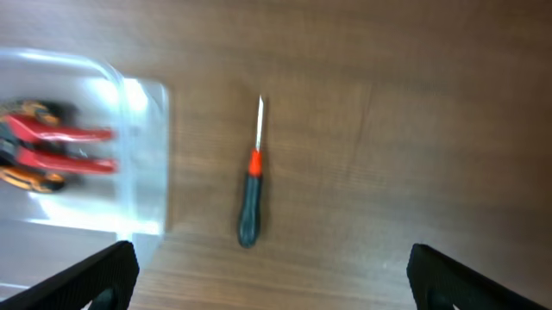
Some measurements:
Seen from the camera, of pixel (x=90, y=288) and pixel (x=279, y=190) the further one is pixel (x=279, y=190).
The distance separating pixel (x=368, y=58) and pixel (x=120, y=81) is roughly 23 cm.
The distance between the lens and pixel (x=368, y=58) is 25 cm.
Measured in 3D, the distance from pixel (x=279, y=190) to pixel (x=267, y=66) is 12 cm.
The vector from pixel (x=185, y=40) to pixel (x=445, y=208) has a length of 30 cm.
